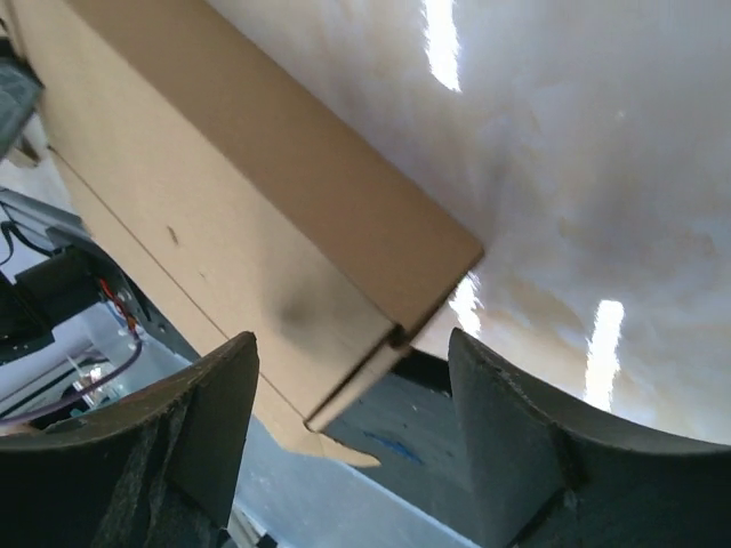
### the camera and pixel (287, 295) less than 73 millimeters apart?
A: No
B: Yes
A: No

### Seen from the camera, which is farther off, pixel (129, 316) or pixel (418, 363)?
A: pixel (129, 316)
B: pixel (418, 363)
A: pixel (129, 316)

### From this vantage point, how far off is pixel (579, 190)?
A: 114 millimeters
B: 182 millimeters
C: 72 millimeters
A: 114 millimeters

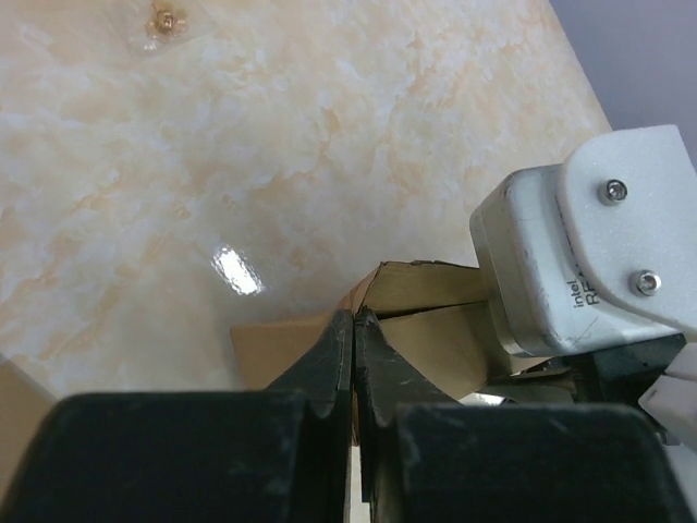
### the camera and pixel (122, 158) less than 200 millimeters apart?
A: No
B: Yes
A: No

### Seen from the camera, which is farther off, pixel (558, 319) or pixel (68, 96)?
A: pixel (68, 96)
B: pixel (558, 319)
A: pixel (68, 96)

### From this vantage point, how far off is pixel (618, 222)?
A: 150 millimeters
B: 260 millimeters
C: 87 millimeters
C: 87 millimeters

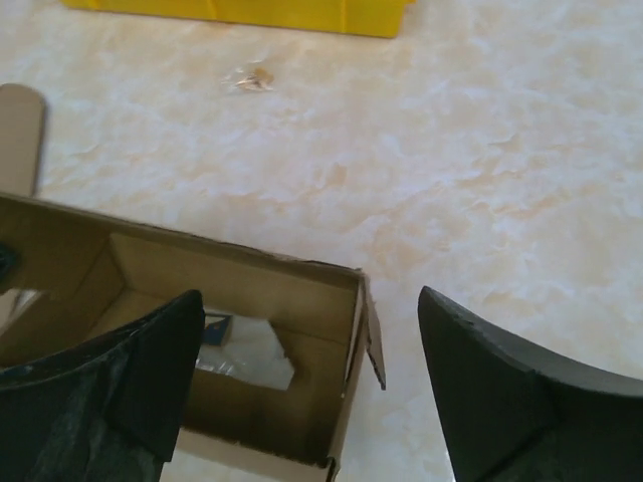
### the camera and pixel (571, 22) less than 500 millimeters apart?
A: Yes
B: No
A: Yes

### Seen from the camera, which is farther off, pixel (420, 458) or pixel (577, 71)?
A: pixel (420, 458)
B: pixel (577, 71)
B: pixel (577, 71)

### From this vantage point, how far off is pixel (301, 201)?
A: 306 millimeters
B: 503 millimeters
A: 306 millimeters

